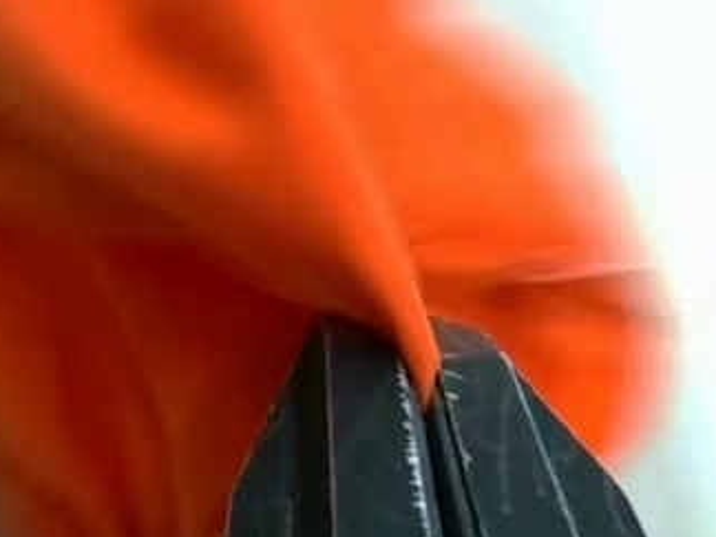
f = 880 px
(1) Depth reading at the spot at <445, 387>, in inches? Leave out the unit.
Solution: 2.9
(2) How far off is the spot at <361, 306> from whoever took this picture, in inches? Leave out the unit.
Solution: 3.1
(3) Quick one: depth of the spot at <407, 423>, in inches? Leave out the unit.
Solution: 2.7
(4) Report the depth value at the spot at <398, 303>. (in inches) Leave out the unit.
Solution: 3.0
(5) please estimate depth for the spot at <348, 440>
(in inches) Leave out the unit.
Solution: 2.6
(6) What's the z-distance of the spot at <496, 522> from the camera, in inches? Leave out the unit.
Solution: 2.5
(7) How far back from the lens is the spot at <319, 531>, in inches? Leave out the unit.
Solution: 2.4
